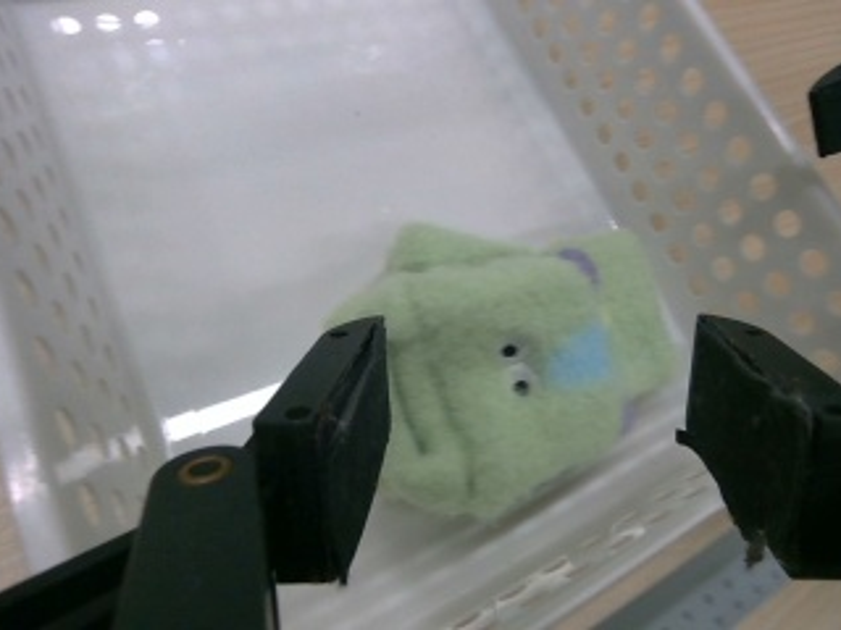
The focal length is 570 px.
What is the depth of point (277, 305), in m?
0.194
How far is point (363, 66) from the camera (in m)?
0.243
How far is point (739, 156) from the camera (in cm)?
19.3
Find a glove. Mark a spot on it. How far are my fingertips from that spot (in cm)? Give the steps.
Where the fingertips would meet: pixel (545, 353), depth ~ 11.4 cm
Glove: pixel (466, 316), depth ~ 14.8 cm
Forward = object depth - fingertip depth = 14.8 - 11.4 = 3.4 cm
Right of the fingertips ~ -1.7 cm
Down from the fingertips ~ -0.7 cm
Total distance = sqrt(forward**2 + right**2 + down**2) = sqrt(3.4**2 + (-1.7)**2 + (-0.7)**2) = 3.9 cm
